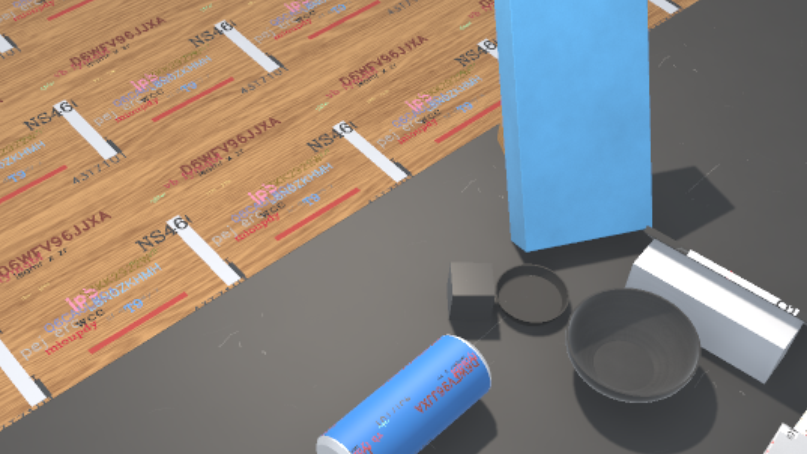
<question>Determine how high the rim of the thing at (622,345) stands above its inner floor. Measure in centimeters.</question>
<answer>3.4 centimeters.</answer>
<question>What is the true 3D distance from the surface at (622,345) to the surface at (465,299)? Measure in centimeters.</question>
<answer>12.9 centimeters.</answer>
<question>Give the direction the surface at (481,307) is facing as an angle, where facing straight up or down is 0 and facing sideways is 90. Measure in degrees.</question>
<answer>90 degrees.</answer>
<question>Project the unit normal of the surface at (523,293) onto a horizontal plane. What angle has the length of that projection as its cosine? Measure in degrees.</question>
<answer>90 degrees.</answer>
